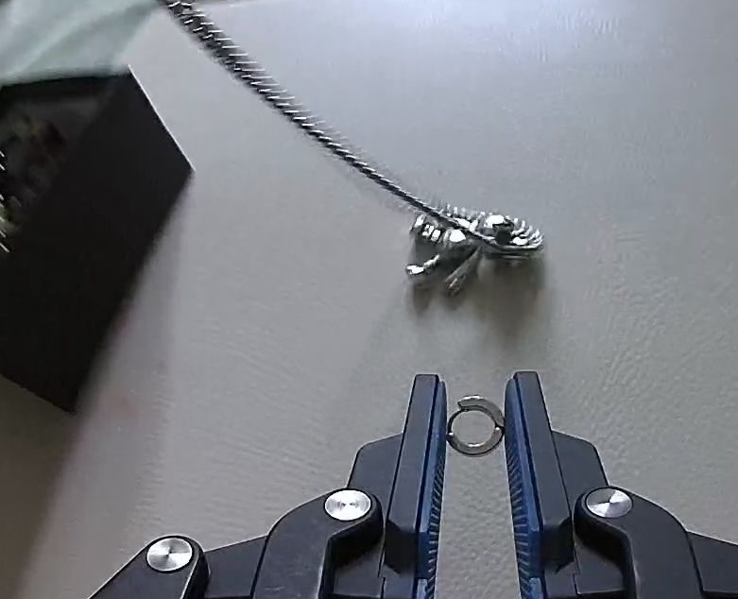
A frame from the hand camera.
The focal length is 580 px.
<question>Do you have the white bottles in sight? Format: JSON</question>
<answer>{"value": false}</answer>
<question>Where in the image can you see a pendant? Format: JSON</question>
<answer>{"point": [471, 246]}</answer>
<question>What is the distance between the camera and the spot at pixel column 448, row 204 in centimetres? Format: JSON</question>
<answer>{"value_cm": 19.8}</answer>
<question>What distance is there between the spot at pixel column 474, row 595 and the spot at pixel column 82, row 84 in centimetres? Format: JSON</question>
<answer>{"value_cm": 24.1}</answer>
